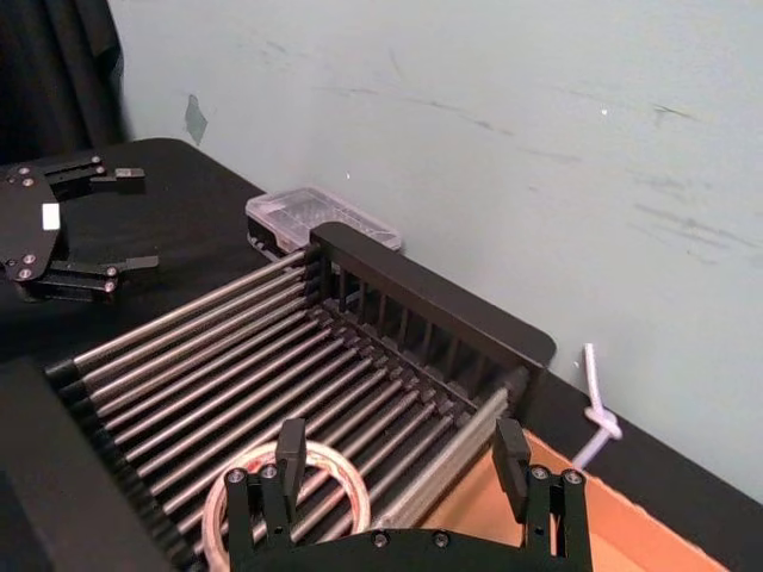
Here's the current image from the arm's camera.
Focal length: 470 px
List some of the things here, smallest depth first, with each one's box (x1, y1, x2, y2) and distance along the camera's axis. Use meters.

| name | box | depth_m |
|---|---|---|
| orange box | [423, 431, 727, 572] | 0.274 |
| copper ring | [201, 441, 371, 571] | 0.296 |
| black roller rack | [0, 223, 556, 570] | 0.381 |
| clear plastic case | [246, 188, 402, 253] | 0.475 |

